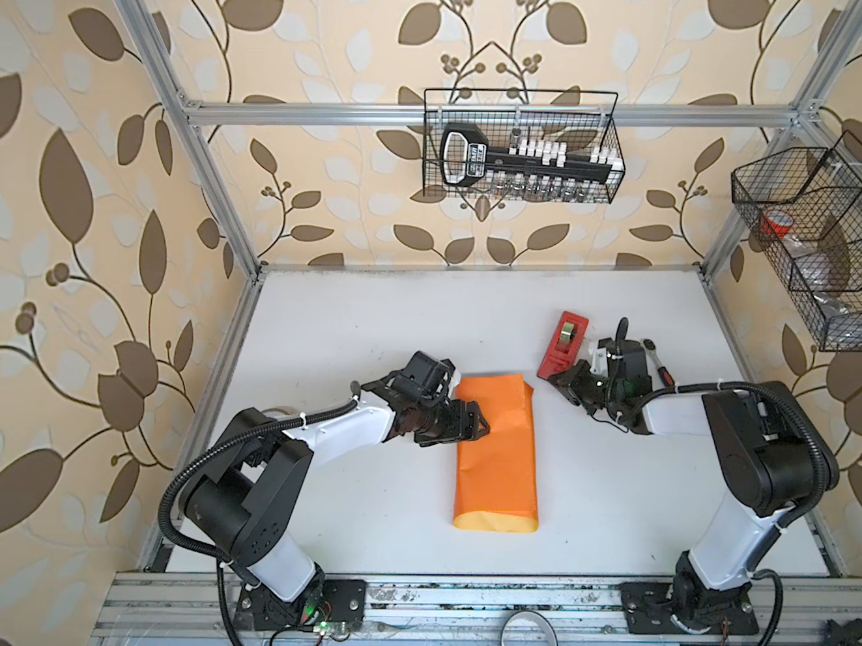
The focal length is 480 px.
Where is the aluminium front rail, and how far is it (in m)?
(442, 624), 0.742 m
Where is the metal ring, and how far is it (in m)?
(554, 631), 0.742 m
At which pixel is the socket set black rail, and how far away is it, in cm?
(466, 159), 85.8 cm
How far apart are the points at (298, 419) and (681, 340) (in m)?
0.894
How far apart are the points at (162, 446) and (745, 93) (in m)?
1.276
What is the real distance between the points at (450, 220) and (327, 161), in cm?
30.6
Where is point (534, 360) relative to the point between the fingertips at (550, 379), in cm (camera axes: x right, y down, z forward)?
-2.1, -3.3, 6.4
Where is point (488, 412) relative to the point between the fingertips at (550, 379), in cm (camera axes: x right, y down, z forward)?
-13.3, 5.0, -9.1
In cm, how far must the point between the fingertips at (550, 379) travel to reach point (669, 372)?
26.2
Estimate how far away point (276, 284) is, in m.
1.221
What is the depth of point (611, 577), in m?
0.786
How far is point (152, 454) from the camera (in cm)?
88.0
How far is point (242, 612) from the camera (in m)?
0.744
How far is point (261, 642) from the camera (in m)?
0.728
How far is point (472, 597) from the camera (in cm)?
76.8
